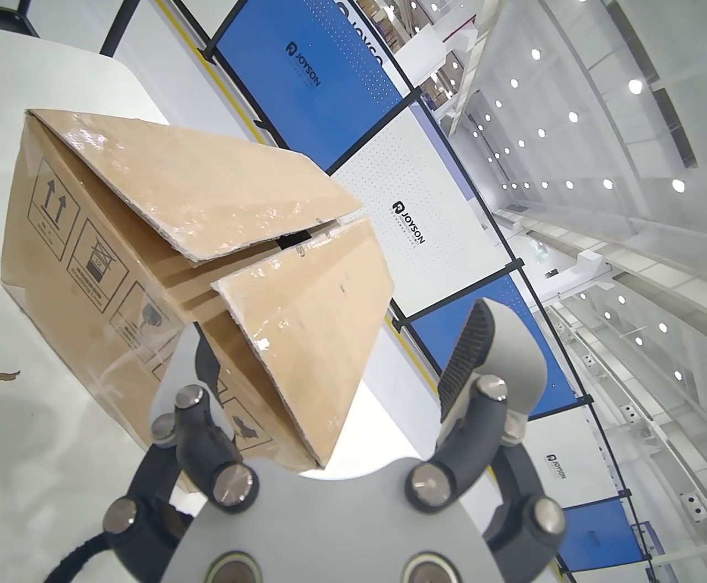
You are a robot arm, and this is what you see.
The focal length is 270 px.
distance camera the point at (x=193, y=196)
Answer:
15.1 centimeters
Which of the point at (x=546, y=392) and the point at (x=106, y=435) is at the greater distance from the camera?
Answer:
the point at (x=546, y=392)
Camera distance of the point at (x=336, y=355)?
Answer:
20.3 centimeters
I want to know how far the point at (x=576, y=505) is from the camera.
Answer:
266.2 centimeters
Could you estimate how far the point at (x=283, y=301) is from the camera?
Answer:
17.2 centimeters
